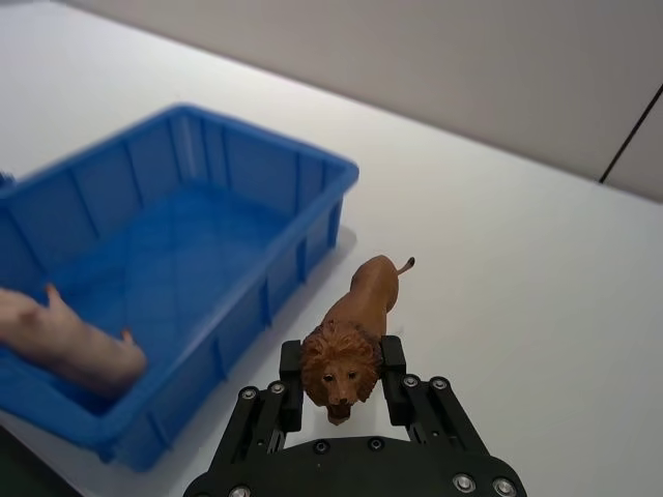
Comparing point x=308, y=372 with point x=224, y=388, the object at greater depth is point x=224, y=388.
In this image, the depth of point x=142, y=42 is roughly 612 mm.
The distance of point x=424, y=318 from point x=206, y=96 is about 395 mm.
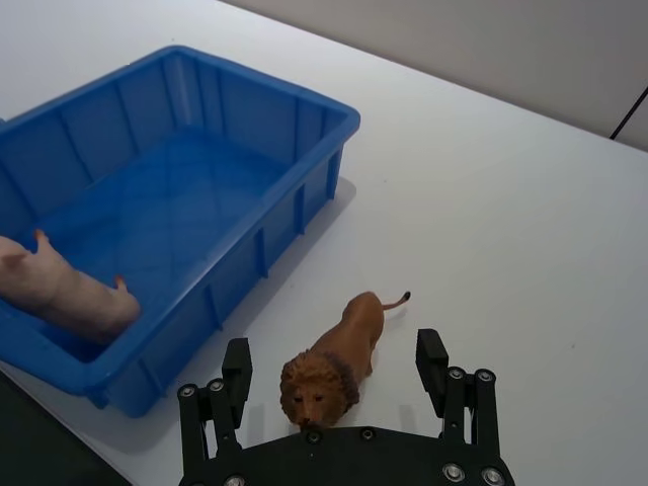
Comparing point x=157, y=275 with point x=332, y=334, the object at greater depth is point x=157, y=275.
In this image, the depth of the lion @ x=333, y=354 is roughly 169 mm.
The distance of the lion @ x=333, y=354 from point x=332, y=334 is about 23 mm.
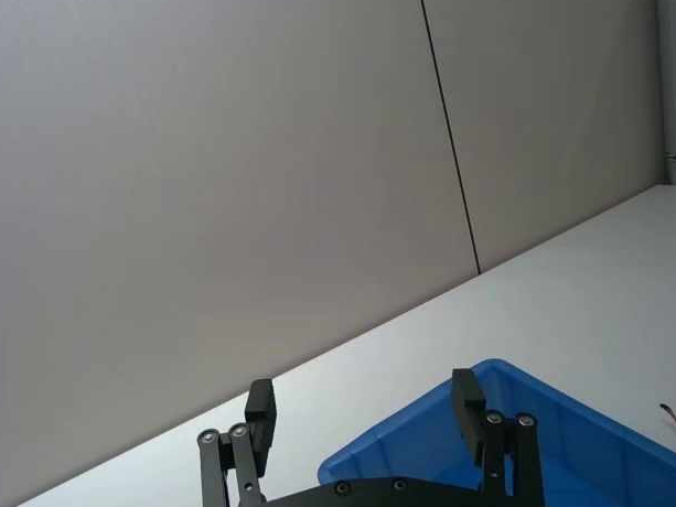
Comparing point x=8, y=272 with point x=562, y=433, the object at greater depth is point x=8, y=272.
In this image, the depth of the box @ x=569, y=437 is roughly 303 mm.
The distance of point x=626, y=325 from the box @ x=569, y=437 is about 172 mm.
